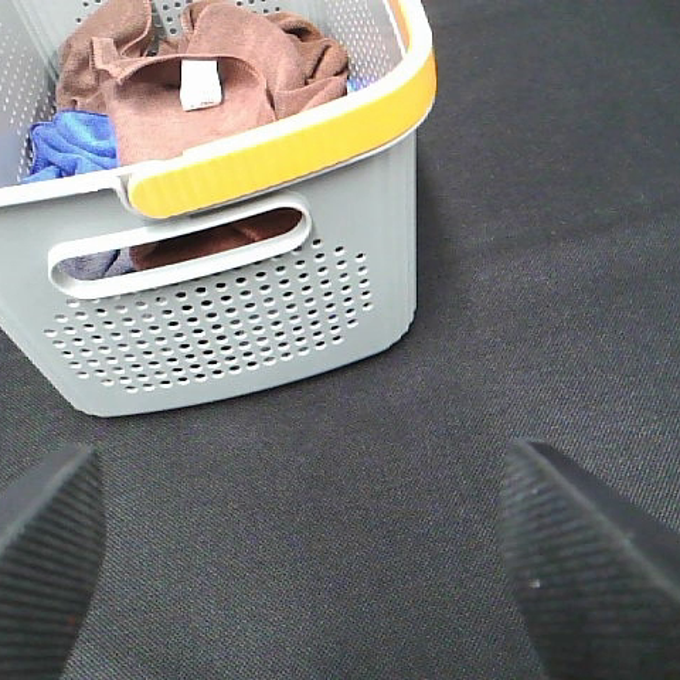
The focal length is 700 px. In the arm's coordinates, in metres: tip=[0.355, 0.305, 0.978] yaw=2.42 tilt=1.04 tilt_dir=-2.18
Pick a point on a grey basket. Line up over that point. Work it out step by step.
Grey basket: at (247, 319)
Where the gripper would land: below the picture
Offset right in the picture ~ -0.057 m
Offset up in the picture ~ 0.179 m
Picture right, in the arm's axes = (cos(yaw), sin(yaw)) = (cos(2.42), sin(2.42)) = (-0.751, 0.661)
Picture up, in the arm's axes = (-sin(yaw), cos(yaw)) = (-0.661, -0.751)
Move = offset right * picture right + offset up * picture up = -0.057 * (-0.751, 0.661) + 0.179 * (-0.661, -0.751) = (-0.076, -0.172) m
New position = tip + move = (0.355, 0.305) + (-0.076, -0.172) = (0.279, 0.133) m
Distance to move = sqrt((-0.076)**2 + (-0.172)**2) = 0.188 m
Already lined up (within 0.02 m)? 0.188 >= 0.02, so no
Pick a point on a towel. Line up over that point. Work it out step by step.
Towel: at (167, 112)
Where the gripper would land: below the picture
Offset right in the picture ~ -0.118 m
Offset up in the picture ~ 0.355 m
Picture right, in the arm's axes = (cos(yaw), sin(yaw)) = (cos(2.42), sin(2.42)) = (-0.751, 0.661)
Picture up, in the arm's axes = (-sin(yaw), cos(yaw)) = (-0.661, -0.751)
Move = offset right * picture right + offset up * picture up = -0.118 * (-0.751, 0.661) + 0.355 * (-0.661, -0.751) = (-0.146, -0.345) m
New position = tip + move = (0.355, 0.305) + (-0.146, -0.345) = (0.209, -0.040) m
Distance to move = sqrt((-0.146)**2 + (-0.345)**2) = 0.375 m
Already lined up (within 0.02 m)? 0.375 >= 0.02, so no
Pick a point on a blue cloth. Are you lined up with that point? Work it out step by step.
Blue cloth: at (72, 142)
Where the gripper would land: below the picture
Offset right in the picture ~ -0.187 m
Offset up in the picture ~ 0.344 m
Picture right, in the arm's axes = (cos(yaw), sin(yaw)) = (cos(2.42), sin(2.42)) = (-0.751, 0.661)
Picture up, in the arm's axes = (-sin(yaw), cos(yaw)) = (-0.661, -0.751)
Move = offset right * picture right + offset up * picture up = -0.187 * (-0.751, 0.661) + 0.344 * (-0.661, -0.751) = (-0.087, -0.382) m
New position = tip + move = (0.355, 0.305) + (-0.087, -0.382) = (0.268, -0.077) m
Distance to move = sqrt((-0.087)**2 + (-0.382)**2) = 0.392 m
Lined up (within 0.02 m)? 0.392 >= 0.02, so no
